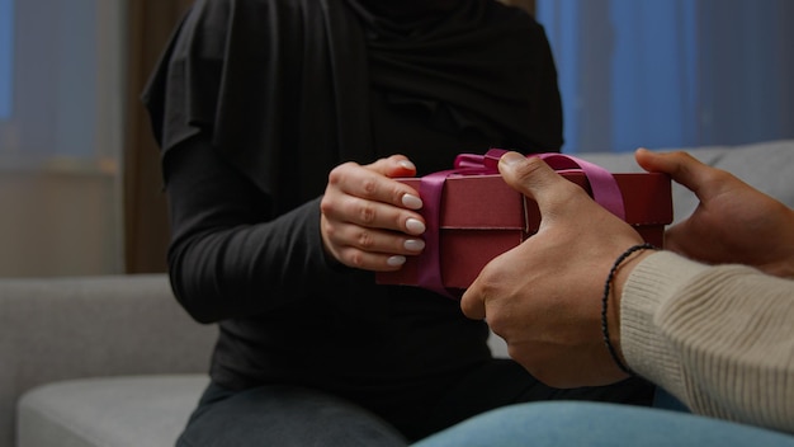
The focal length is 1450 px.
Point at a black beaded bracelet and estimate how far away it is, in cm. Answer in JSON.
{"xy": [606, 301], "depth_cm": 85.9}
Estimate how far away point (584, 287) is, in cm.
87.5
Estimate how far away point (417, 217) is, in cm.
102.9
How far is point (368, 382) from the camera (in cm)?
126.2
